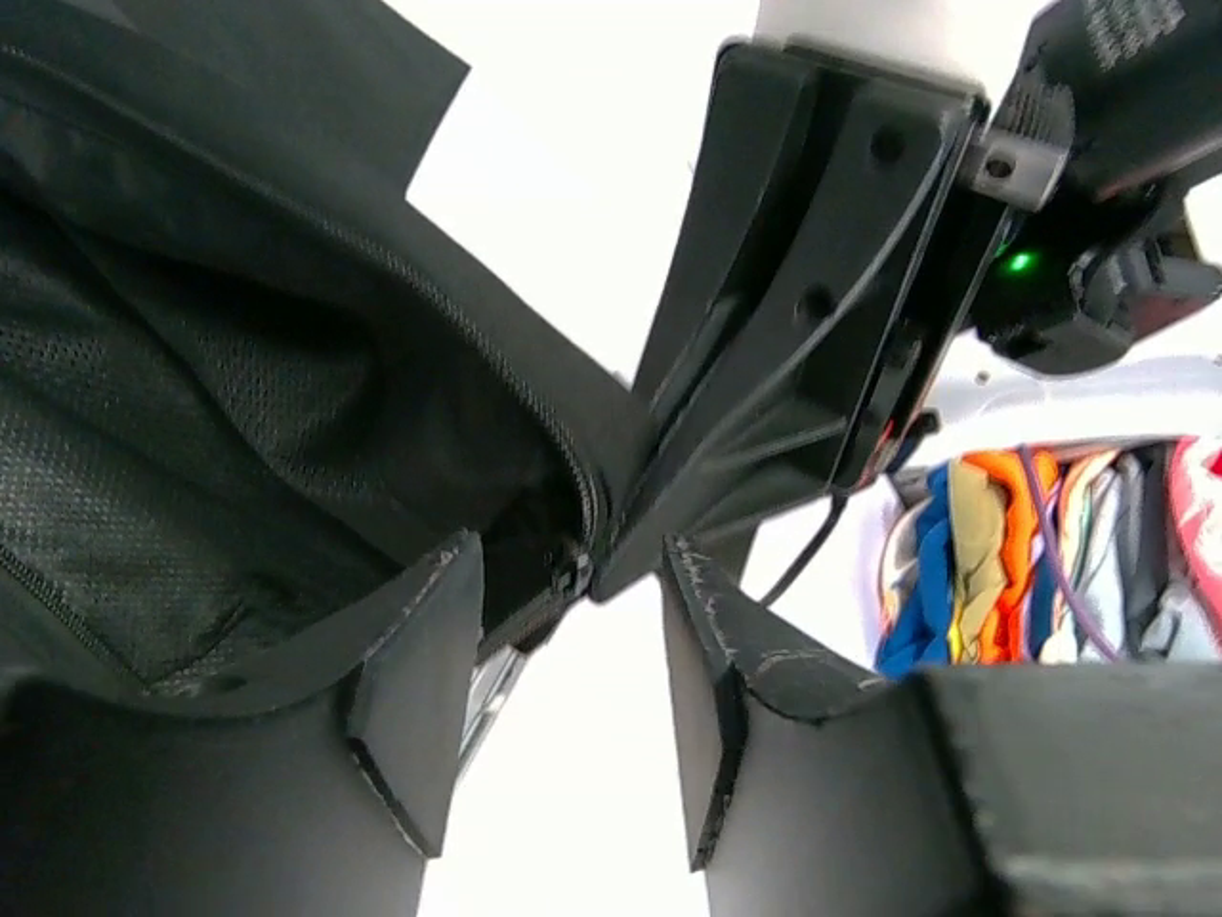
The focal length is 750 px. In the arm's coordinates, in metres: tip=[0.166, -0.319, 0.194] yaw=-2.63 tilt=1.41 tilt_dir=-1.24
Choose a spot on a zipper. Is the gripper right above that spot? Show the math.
Zipper: at (568, 568)
Spot straight below the gripper: (212, 659)
Offset right in the picture ≈ 0.011 m
Offset up in the picture ≈ 0.001 m
Picture right, in the arm's axes = (cos(yaw), sin(yaw)) = (cos(-2.63), sin(-2.63)) = (-0.872, -0.490)
Picture up, in the arm's axes = (-sin(yaw), cos(yaw)) = (0.490, -0.872)
Move = offset right × picture right + offset up × picture up = 0.011 × (-0.872, -0.490) + 0.001 × (0.490, -0.872) = (-0.009, -0.006) m
Goal = tip + move = (0.166, -0.319) + (-0.009, -0.006) = (0.157, -0.325) m
Length of the move = √((-0.009)² + (-0.006)²) = 0.011 m
Lined up (within 0.02 m)? 0.011 < 0.02, so yes
